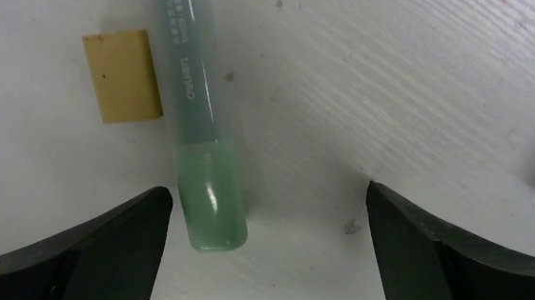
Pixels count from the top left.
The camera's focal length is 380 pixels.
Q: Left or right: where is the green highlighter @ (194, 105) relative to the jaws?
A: left
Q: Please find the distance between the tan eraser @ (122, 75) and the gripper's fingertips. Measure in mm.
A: about 70 mm
